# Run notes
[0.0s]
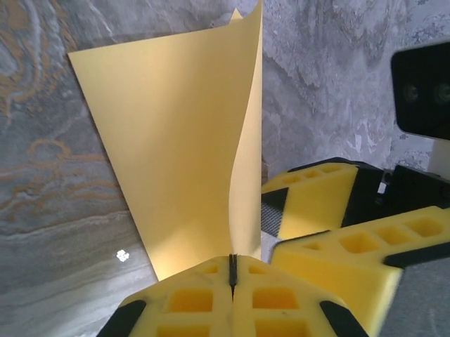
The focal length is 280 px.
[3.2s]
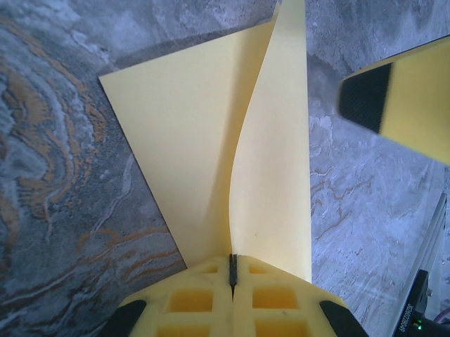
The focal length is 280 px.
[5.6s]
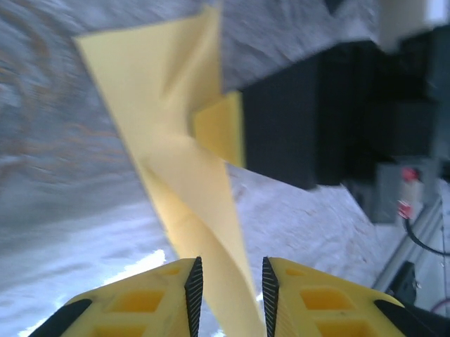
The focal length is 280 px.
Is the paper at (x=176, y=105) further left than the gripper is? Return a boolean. true
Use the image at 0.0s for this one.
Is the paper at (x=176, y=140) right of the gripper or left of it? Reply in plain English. Left, I think.
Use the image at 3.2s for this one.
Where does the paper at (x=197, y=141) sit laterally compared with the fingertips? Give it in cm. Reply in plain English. Approximately 1.1 cm to the left.
